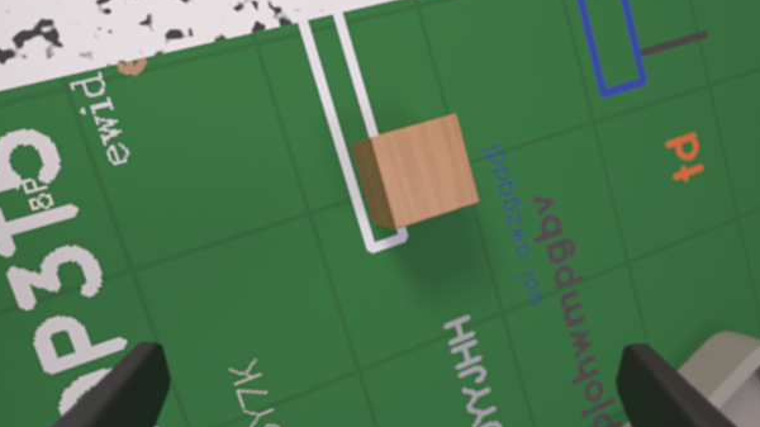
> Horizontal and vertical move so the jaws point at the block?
7mm to the right and 8mm up, roughly.
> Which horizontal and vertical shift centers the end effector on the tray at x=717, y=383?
124mm to the right and 81mm down, then it's aligned.
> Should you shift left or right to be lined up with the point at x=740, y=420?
Easy: right.
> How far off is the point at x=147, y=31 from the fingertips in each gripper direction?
Shift 74mm to the left, 45mm up and 94mm forward.
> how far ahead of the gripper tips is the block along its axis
It's 71mm.
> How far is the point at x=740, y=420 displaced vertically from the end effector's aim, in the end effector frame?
It's 111mm down.
